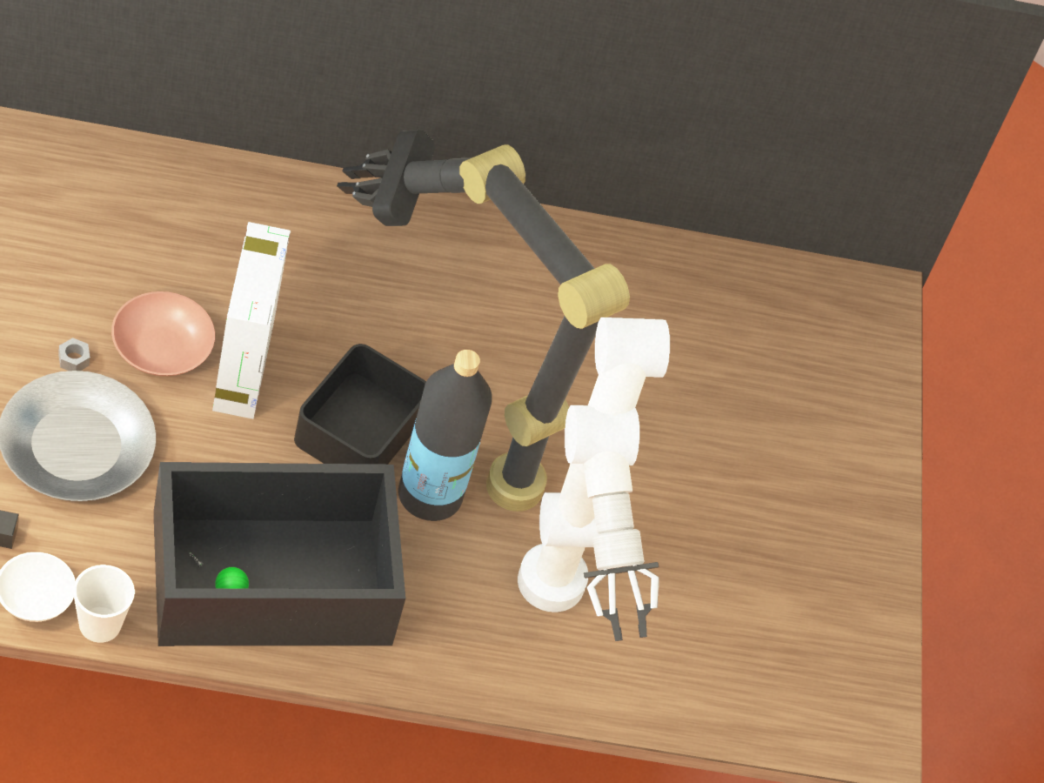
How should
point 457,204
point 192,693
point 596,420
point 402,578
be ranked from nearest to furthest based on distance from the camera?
point 596,420 < point 402,578 < point 457,204 < point 192,693

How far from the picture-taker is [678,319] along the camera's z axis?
13.318 ft

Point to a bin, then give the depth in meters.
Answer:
[360,410], 3.870 meters

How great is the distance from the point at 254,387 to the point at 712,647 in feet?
2.276

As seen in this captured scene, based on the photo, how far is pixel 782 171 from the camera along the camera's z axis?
158.83 inches

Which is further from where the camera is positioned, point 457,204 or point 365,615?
point 457,204

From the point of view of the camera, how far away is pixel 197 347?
387.3 centimetres

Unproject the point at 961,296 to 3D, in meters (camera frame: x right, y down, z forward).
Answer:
(0.797, -0.173, 5.179)

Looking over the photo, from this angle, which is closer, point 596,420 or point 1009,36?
point 596,420

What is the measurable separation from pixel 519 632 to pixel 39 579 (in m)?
0.621

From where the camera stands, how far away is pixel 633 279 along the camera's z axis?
4086mm

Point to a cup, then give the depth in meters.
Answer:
(103, 601), 3.618 meters

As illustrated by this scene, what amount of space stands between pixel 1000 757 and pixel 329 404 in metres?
1.414

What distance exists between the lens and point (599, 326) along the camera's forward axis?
3356mm

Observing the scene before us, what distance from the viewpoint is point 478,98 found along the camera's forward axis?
3963mm

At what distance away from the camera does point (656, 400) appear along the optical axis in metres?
3.971

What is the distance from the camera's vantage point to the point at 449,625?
370.6cm

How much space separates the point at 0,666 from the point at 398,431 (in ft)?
3.189

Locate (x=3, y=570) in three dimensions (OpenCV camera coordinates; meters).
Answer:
(-0.653, 0.225, 3.598)
